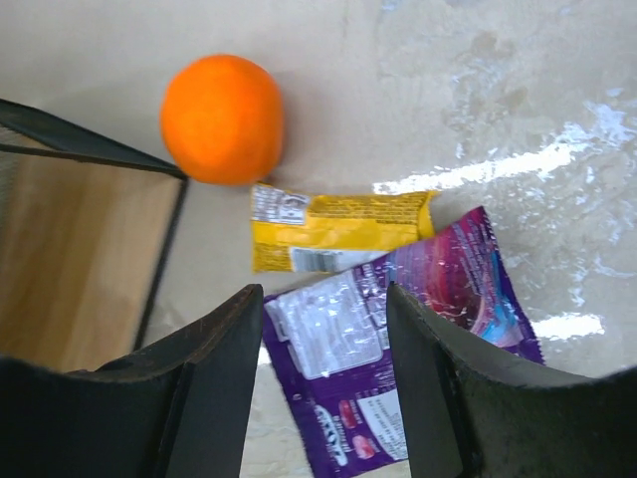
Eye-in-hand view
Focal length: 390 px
Moving the yellow packet toward the purple candy bag at [325, 341]: up or down, as seen in the picture?
Options: down | up
=> down
The orange at [222, 110]: which way does the purple candy bag at [325, 341] have to move to get there, right or left?
Options: left | right
=> left
As seen in the frame, should the orange at [222, 110] be carried up or down to reach the purple candy bag at [325, 341]?
Options: down | up
=> down
The yellow packet right or left of gripper?
Options: right | left
=> left
